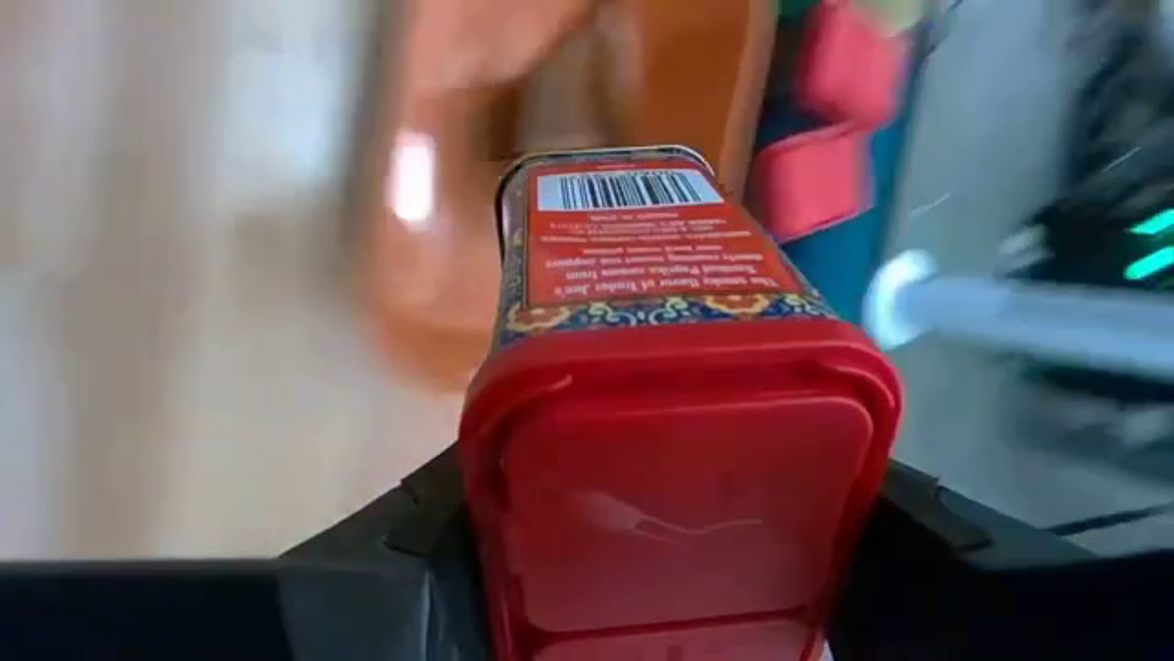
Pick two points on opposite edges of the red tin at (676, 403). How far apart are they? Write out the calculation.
Real span ≈ 4.7 cm
Opposite edges: (465, 403), (901, 403)
Span in pixels = 901 - 465 = 436 px
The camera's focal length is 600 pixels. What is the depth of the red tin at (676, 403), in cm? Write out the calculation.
Depth = focal length × real span / span in pixels = 600 × 4.7 / 436 = 6.5 cm
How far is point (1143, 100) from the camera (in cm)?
223.0
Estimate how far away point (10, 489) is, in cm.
21.1
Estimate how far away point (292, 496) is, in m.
0.262
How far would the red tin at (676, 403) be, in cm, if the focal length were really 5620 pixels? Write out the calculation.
Depth = focal length × real span / span in pixels = 5620 × 4.7 / 436 = 60.6 cm
